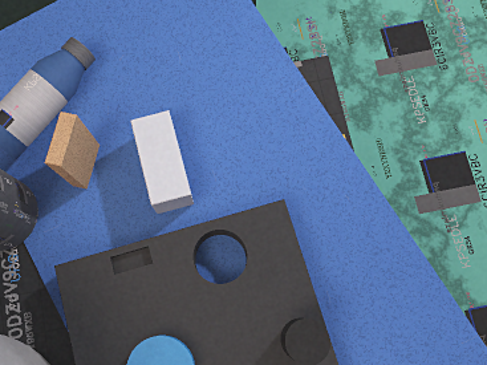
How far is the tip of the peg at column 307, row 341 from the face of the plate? 0.04 m
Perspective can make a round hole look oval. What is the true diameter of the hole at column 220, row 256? 0.04 m
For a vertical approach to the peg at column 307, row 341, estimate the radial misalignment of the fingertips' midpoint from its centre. 0.07 m
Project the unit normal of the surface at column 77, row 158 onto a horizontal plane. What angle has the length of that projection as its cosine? 0°
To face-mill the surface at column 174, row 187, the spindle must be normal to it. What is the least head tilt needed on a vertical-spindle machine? 0°
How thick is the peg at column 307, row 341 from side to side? 0.03 m
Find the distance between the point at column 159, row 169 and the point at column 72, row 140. 0.07 m
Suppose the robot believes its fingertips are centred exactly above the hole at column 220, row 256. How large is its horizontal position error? 0.07 m
